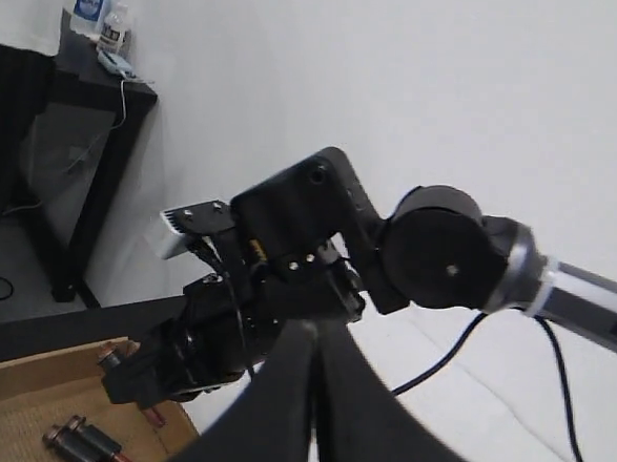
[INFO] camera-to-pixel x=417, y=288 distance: 12.2 in.
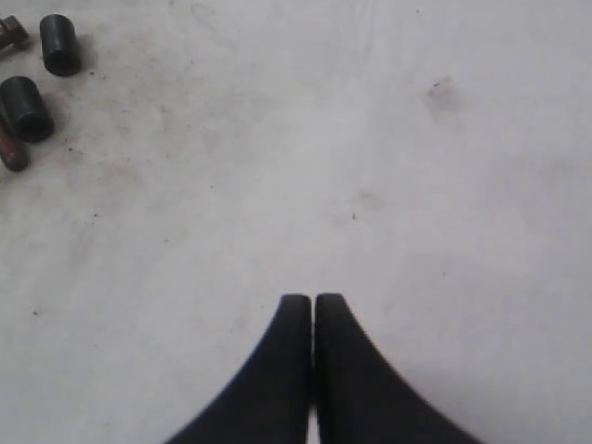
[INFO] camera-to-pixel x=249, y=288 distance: 8.1 in.
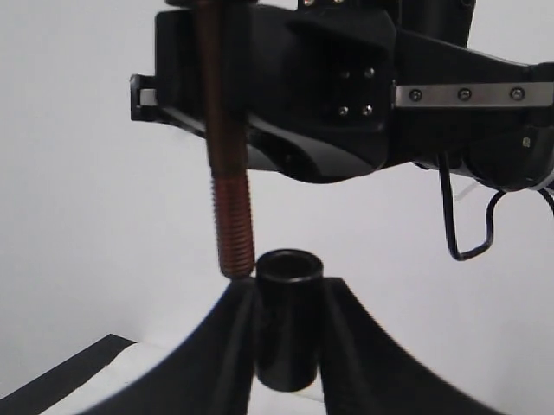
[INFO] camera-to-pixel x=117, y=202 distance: 29.7 in.
